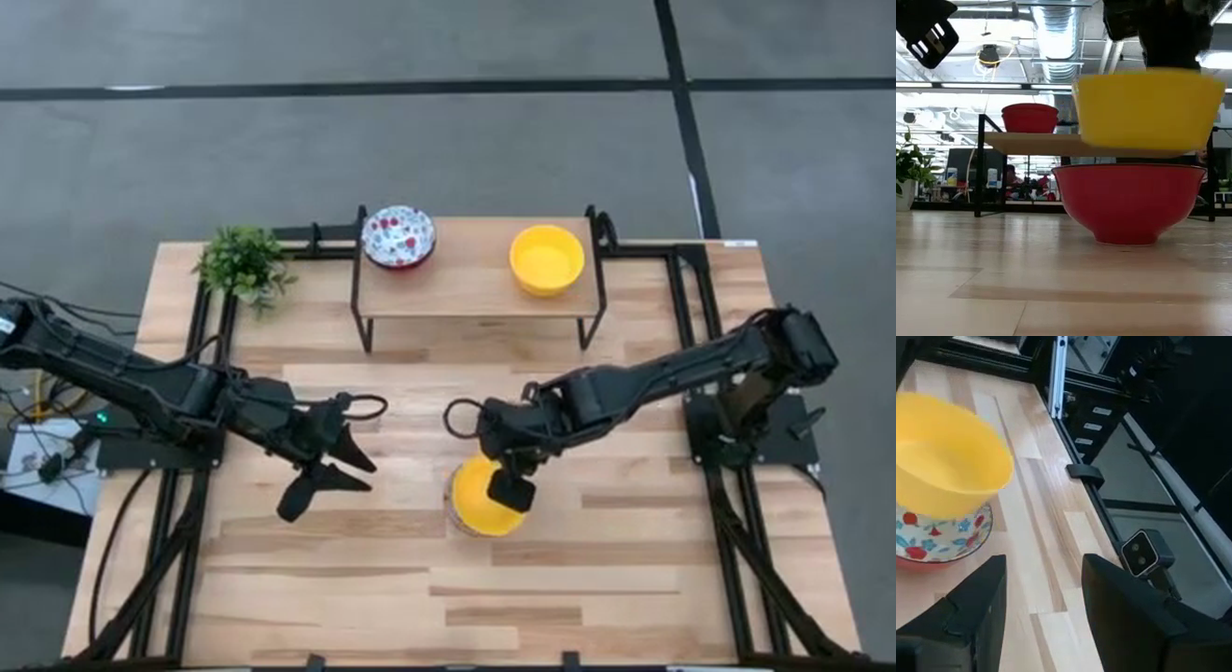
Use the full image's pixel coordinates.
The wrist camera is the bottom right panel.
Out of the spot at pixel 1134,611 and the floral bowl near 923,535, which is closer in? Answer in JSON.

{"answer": "spot at pixel 1134,611"}

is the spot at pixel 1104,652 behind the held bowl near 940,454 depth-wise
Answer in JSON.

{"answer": false}

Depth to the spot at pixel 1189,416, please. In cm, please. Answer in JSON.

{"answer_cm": 241.1}

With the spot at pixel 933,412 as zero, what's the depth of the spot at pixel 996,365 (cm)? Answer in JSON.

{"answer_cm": 34.4}

